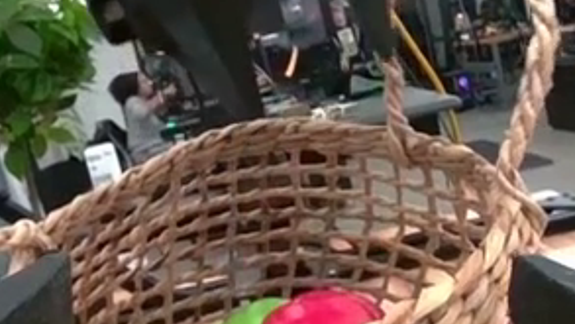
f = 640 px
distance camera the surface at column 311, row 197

That's 0.457 meters.

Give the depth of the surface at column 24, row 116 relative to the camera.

Close to 0.599 meters.

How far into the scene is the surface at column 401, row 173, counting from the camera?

Its depth is about 0.424 meters.

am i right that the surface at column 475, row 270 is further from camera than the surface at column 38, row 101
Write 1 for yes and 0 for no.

0

